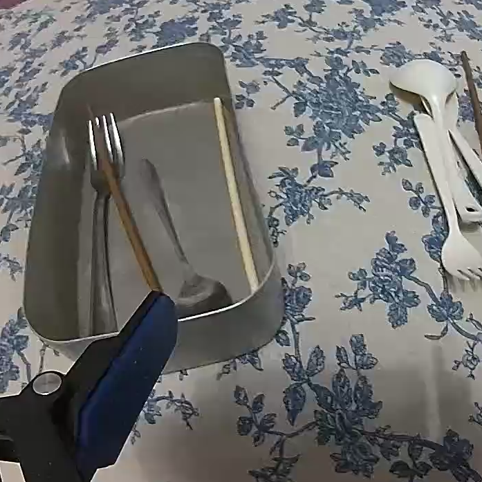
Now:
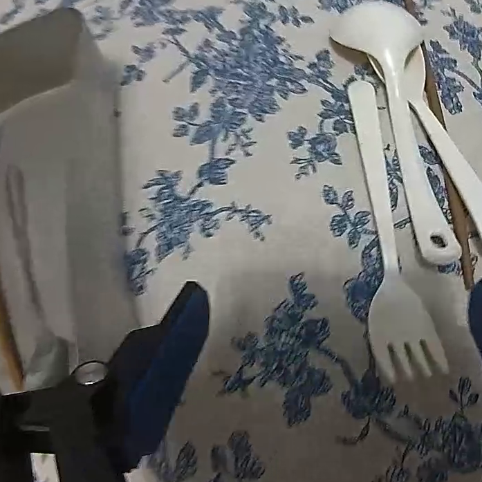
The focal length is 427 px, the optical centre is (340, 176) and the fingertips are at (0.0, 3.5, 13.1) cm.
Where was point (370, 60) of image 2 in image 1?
[421, 100]
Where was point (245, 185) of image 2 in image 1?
[347, 178]
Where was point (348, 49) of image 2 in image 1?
[405, 92]
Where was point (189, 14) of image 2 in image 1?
[282, 61]
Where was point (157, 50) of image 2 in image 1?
[260, 85]
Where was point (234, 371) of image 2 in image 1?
[351, 293]
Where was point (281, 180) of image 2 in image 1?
[372, 175]
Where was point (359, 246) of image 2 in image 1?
[430, 215]
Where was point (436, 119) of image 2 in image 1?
[465, 140]
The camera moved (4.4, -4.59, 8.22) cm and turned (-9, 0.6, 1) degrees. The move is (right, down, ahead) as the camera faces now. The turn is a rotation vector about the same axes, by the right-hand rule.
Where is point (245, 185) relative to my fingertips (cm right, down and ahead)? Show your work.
Match in image 1: (347, 178)
Lens distortion: small
Without the rotation = (347, 178) rotated by (9, -0.6, -1) degrees = (342, 110)
Shift in x = 342 - 245 = 97 px
Pixels from centre = 342 - 340 = 2 px
Depth = (focal length * move right - pixels from centre * move ahead) / shift = (427 * 4.4 - 2 * 8.22) / 97 = (1878.8 - 16.44) / 97 = 1862.36 / 97 = 19.2 cm
Right of the camera = (x - centre x) * depth / focal length = (245 - 340) * 19.2 / 427 = -4.3 cm
Down from the camera = (y - centre y) * depth / focal length = (185 - 176) * 19.2 / 427 = 0.4 cm
Offset = (right, down, depth) - fingertips = (-4.3, 0.4, 19.2) - (0.0, 3.5, 13.1) = (-4.3, -3.1, 6.1) cm
Between the fingers? no
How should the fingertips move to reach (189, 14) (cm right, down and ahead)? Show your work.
Match in image 1: (282, 61)
Lens distortion: too large to triangulate
Estimated depth ≈ 25.9 cm
Right of the camera ≈ -10.2 cm
Down from the camera ≈ -10.9 cm
Offset = (right, down, depth) - fingertips = (-10.2, -10.9, 25.9) - (0.0, 3.5, 13.1) = (-10.2, -14.4, 12.8) cm
Between the fingers? no
